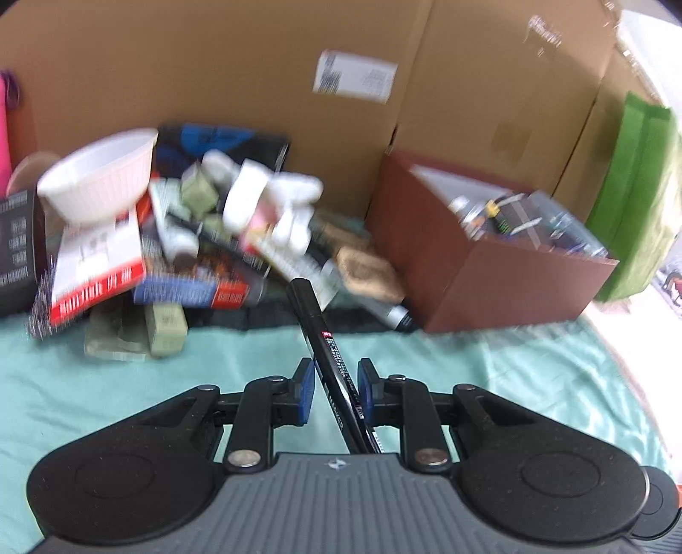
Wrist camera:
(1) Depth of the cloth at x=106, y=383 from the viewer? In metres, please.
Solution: 0.162
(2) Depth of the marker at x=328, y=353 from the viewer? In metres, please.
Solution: 0.142
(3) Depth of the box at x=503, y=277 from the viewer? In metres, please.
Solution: 0.240
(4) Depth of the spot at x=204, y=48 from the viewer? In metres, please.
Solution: 0.213
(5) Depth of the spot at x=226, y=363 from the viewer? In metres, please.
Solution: 0.203
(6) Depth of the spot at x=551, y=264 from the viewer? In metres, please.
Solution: 0.245
